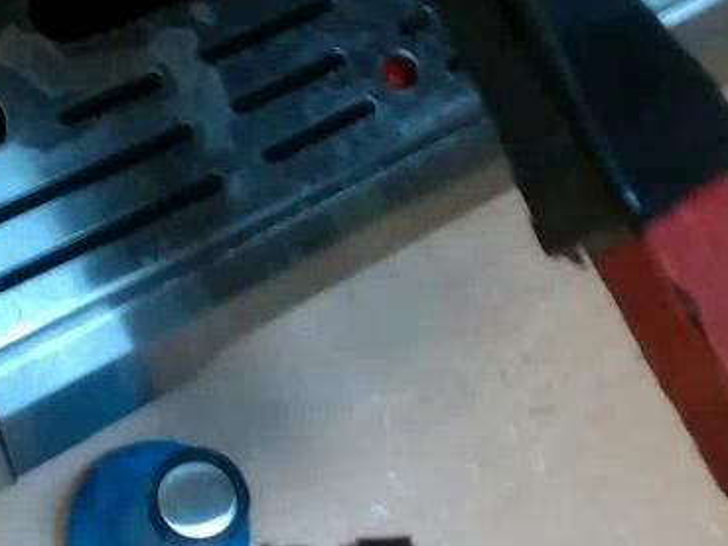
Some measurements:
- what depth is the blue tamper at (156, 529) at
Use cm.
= 26
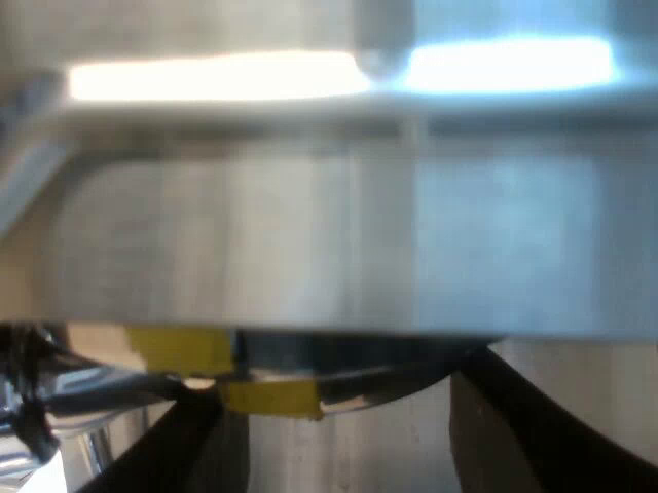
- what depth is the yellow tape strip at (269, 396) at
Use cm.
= 7
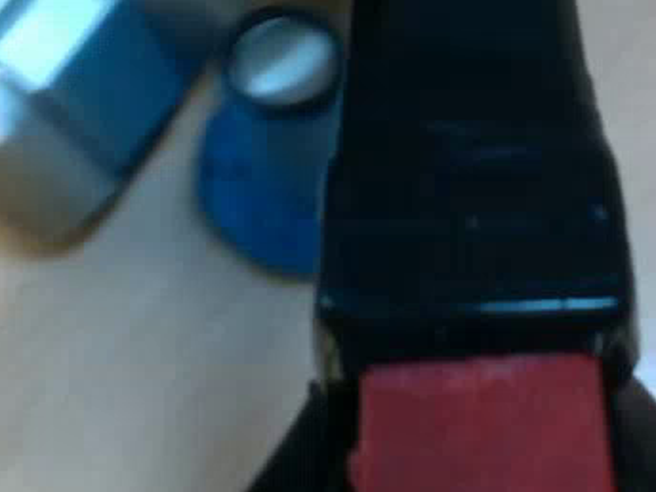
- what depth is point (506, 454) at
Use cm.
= 9
